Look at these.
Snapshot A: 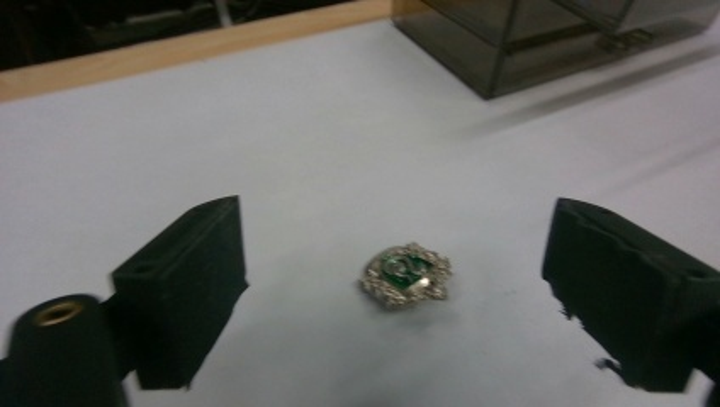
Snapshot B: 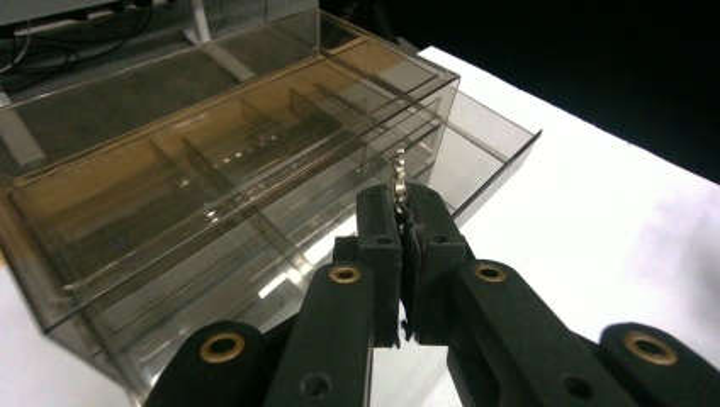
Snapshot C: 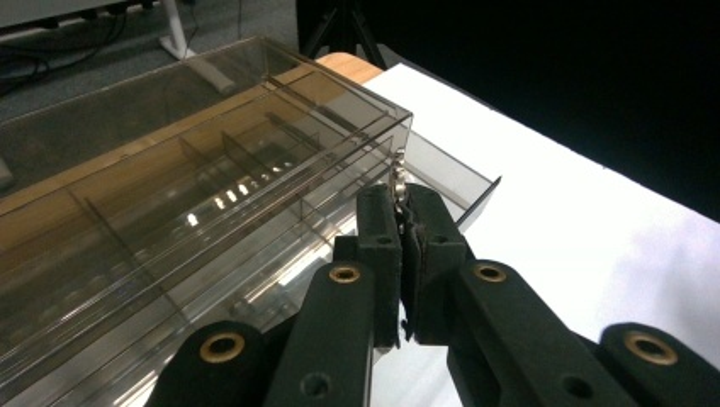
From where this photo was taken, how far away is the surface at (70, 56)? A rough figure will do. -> 1527 mm
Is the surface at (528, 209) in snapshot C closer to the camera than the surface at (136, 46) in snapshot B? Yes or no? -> yes
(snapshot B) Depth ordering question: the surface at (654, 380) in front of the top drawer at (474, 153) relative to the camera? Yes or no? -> yes
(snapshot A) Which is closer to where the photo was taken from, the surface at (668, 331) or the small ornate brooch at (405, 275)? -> the surface at (668, 331)
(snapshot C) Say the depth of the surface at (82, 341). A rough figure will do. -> 124 mm
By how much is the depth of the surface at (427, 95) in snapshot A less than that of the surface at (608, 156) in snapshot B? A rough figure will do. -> 105 mm
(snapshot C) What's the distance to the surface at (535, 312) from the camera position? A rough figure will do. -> 62 mm
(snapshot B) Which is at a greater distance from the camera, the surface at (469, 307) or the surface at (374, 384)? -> the surface at (374, 384)
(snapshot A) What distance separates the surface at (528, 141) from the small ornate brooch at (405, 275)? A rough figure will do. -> 128 mm
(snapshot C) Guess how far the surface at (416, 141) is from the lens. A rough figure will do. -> 217 mm
